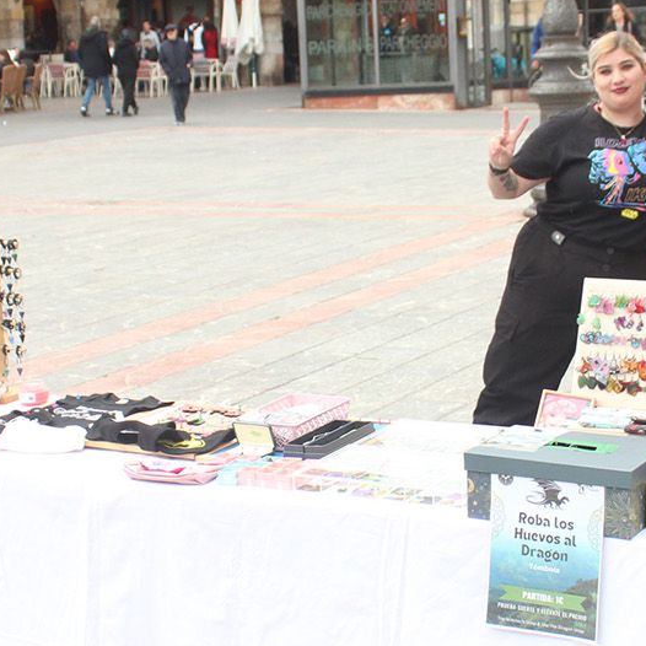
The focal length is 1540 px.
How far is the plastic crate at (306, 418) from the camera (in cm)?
335.4
